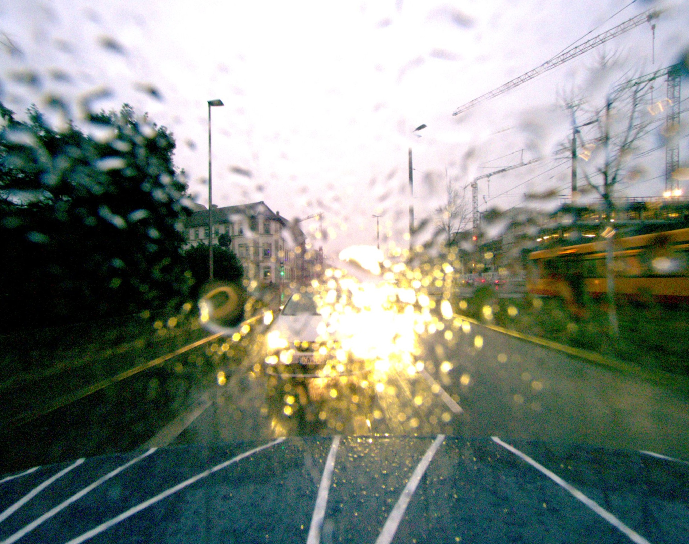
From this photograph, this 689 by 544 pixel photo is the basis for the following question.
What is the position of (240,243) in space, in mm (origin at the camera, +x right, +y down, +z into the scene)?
(-17926, -4872, 52528)

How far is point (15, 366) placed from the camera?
168 inches

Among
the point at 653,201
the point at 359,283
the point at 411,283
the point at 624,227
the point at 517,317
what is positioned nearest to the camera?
the point at 517,317

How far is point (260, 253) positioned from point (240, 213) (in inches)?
384

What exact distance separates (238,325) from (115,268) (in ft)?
14.5

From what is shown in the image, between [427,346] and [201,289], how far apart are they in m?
11.1

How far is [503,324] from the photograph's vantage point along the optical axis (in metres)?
9.68

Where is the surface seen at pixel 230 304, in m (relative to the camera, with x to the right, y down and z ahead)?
(-4.84, 1.39, 12.95)

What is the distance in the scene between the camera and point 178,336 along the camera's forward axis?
8.58m

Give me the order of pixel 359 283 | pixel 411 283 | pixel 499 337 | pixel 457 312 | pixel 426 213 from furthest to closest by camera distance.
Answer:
pixel 359 283, pixel 411 283, pixel 426 213, pixel 457 312, pixel 499 337

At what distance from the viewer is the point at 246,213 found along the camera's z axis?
177 feet

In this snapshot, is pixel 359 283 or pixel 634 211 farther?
pixel 634 211

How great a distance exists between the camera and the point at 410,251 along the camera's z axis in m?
22.8

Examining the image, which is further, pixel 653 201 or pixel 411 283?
pixel 653 201

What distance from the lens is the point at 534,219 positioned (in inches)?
3009

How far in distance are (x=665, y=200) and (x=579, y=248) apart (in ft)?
231

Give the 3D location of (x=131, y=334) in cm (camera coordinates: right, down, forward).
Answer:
(-476, 139, 673)

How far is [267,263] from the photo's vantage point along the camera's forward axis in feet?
170

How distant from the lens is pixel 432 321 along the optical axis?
11.5 meters

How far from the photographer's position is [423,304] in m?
17.1

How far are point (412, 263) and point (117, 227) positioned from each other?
18.2m

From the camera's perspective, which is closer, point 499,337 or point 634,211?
point 499,337

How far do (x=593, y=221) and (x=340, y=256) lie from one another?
171 feet
